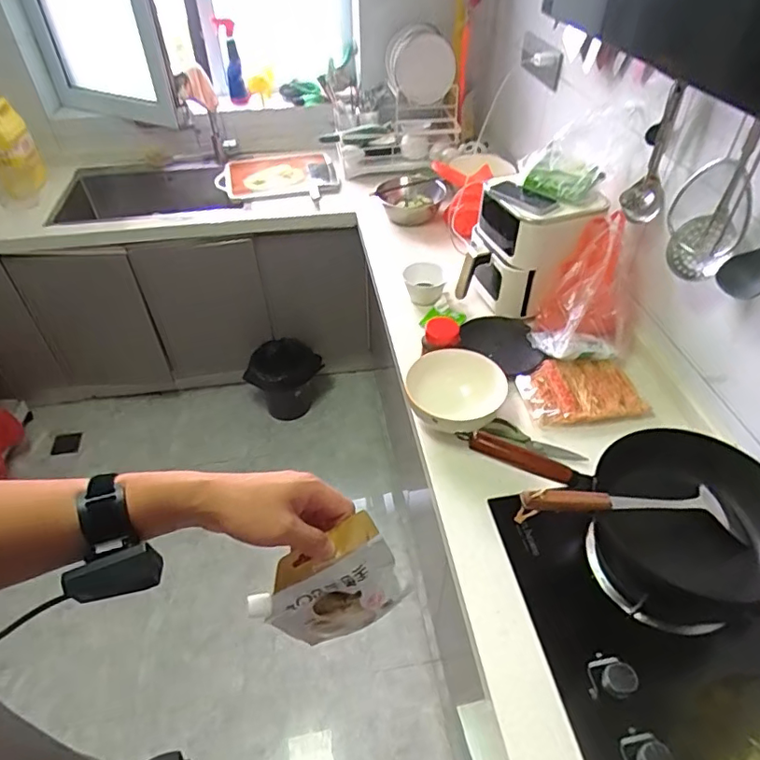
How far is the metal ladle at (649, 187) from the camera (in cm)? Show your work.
Endpoints: (686, 86), (624, 216)
True span ≈ 28.7 cm
Span in the image = √((686 - 624)² + (216 - 86)²) = 144 px
Focal length ≈ 540 px
Distance from the camera = focal length · true span / span in the image = 540 · 28.7 / 144 = 107.6 cm
